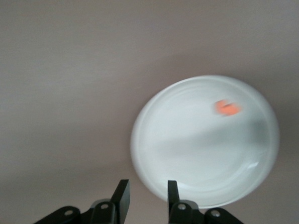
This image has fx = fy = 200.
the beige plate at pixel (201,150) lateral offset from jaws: 2.8 in right.
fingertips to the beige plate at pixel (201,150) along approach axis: 5.2 in.
